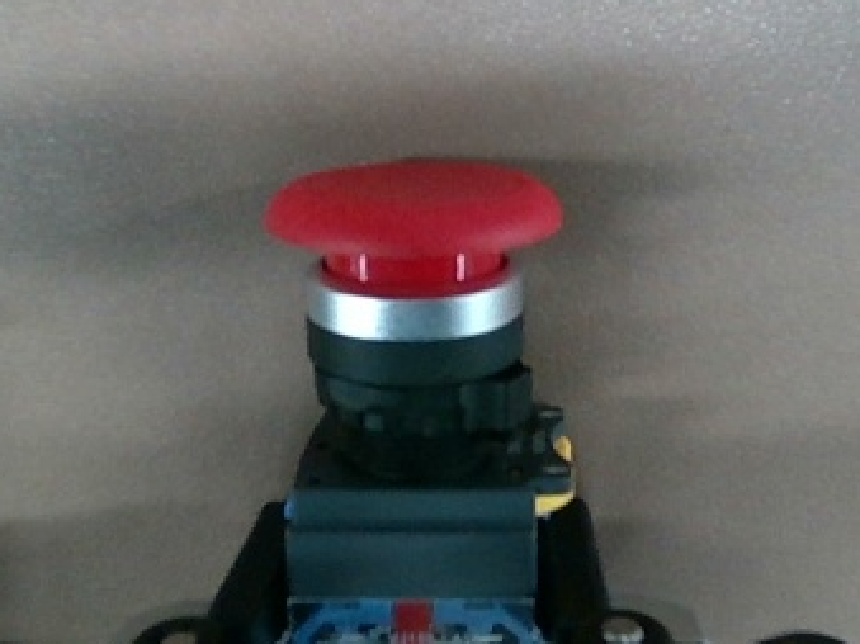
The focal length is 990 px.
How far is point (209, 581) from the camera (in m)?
0.162
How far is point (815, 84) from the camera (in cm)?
14.6
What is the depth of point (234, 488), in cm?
16.0
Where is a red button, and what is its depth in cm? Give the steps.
Location: (412, 229)
Endpoints: (270, 228), (556, 228)
Span in pixels = 556 - 270 = 286 px
True span ≈ 4.0 cm
Depth = focal length · true span / span in pixels = 990 · 4.0 / 286 = 13.8 cm
